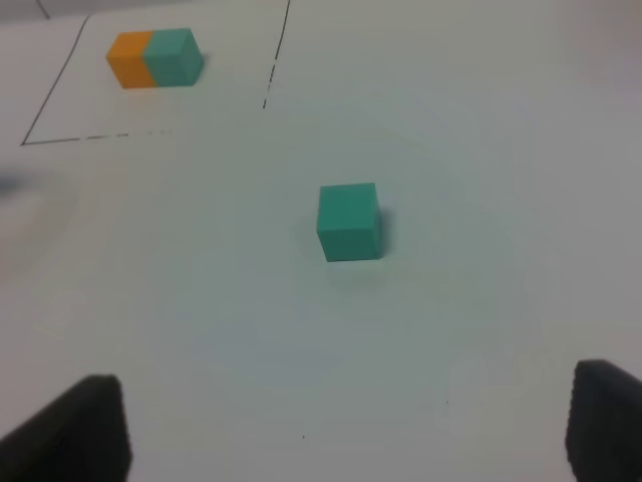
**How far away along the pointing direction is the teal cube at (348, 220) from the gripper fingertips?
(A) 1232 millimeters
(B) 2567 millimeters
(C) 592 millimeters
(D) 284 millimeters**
(D)

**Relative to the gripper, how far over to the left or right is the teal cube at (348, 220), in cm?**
right: 1.6 centimeters

